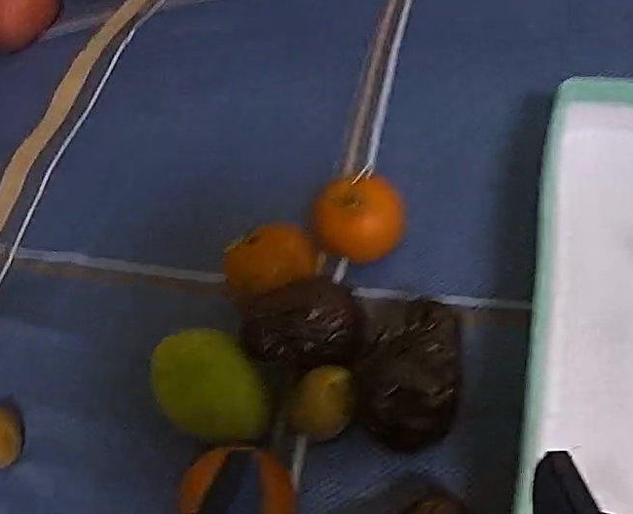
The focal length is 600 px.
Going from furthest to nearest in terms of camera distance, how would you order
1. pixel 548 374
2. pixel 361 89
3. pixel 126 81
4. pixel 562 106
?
pixel 126 81 → pixel 361 89 → pixel 562 106 → pixel 548 374

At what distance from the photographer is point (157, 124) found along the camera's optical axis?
33.3cm

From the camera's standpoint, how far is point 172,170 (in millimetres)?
306

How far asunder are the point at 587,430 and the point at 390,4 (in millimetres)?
266

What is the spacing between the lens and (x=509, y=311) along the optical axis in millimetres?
213

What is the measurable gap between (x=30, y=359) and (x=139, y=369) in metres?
0.07

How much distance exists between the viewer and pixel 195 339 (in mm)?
210

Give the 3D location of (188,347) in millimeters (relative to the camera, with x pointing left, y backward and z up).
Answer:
(46, -208, -31)

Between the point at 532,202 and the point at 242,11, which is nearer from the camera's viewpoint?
the point at 532,202

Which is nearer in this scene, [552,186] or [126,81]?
[552,186]

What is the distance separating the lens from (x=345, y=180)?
0.23m

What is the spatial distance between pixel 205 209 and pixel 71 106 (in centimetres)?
16.7

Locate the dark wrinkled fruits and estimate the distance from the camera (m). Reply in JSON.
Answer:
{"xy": [409, 370], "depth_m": 0.184}

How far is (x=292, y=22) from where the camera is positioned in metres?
0.35

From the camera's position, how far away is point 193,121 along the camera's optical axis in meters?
0.32

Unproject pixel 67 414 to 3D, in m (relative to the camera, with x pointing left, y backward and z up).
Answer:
(0.113, -0.245, -0.067)

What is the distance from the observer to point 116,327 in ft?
0.86

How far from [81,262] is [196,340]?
116 mm
